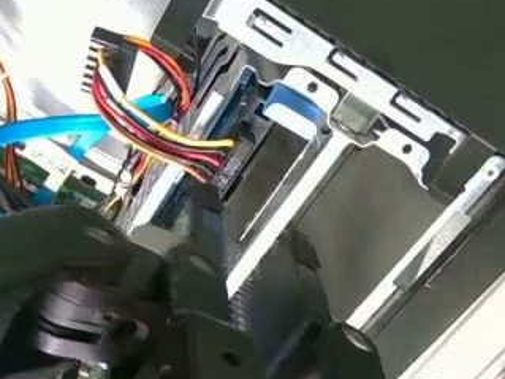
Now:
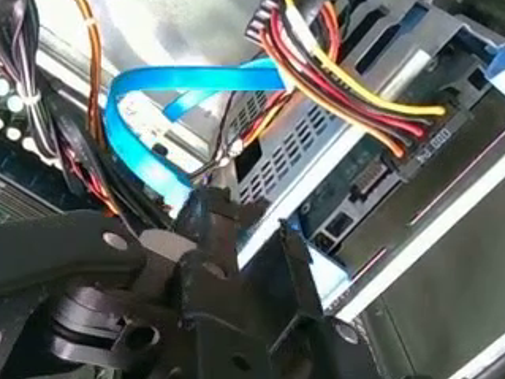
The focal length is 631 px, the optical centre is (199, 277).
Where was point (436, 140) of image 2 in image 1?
[228, 168]
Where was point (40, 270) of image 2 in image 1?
on the gripper
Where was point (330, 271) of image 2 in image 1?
hidden
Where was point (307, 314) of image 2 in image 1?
on the gripper
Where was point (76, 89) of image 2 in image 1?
hidden
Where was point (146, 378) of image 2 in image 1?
on the gripper
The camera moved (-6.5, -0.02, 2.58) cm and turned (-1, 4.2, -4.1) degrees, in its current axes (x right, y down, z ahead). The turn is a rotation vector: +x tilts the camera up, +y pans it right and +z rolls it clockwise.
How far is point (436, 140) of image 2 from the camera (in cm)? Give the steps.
Same point in image 1: (228, 168)
Lens distortion: small
Without the rotation = (228, 168) rotated by (1, -4.2, 4.1) degrees = (190, 157)
Disparity in x = 190 - 436 = -246 px
Pixels from centre = 190 - 199 = -9 px
Depth = (focal length * move right - pixels from centre * move ahead) / disparity = (631 * (-6.5) - (-9) * 2.58) / (-246) = (-4101.5 - (-23.22)) / (-246) = -4078.28 / (-246) = 16.6 cm
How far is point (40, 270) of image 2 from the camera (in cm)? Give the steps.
Same point in image 1: it moves with the camera, so can't triangulate
Depth: about 9.4 cm
